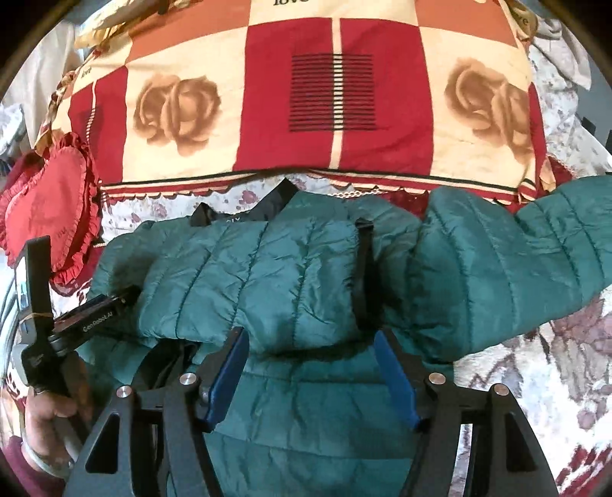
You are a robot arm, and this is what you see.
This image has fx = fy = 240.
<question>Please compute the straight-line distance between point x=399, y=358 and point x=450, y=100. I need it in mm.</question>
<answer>The distance of point x=399, y=358 from point x=450, y=100 is about 360 millimeters.</answer>
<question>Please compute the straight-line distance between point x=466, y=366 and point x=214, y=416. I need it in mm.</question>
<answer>The distance of point x=466, y=366 from point x=214, y=416 is about 189 millimeters.</answer>
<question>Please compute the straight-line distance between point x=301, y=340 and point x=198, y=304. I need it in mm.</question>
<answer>The distance of point x=301, y=340 from point x=198, y=304 is about 91 millimeters.</answer>
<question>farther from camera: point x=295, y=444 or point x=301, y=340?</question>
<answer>Ranking point x=295, y=444 and point x=301, y=340 by depth, the farther comes out as point x=301, y=340.</answer>
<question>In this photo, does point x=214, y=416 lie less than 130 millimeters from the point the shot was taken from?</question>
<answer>yes</answer>
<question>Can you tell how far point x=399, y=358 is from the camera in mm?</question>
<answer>In camera coordinates, point x=399, y=358 has a depth of 82 millimeters.</answer>
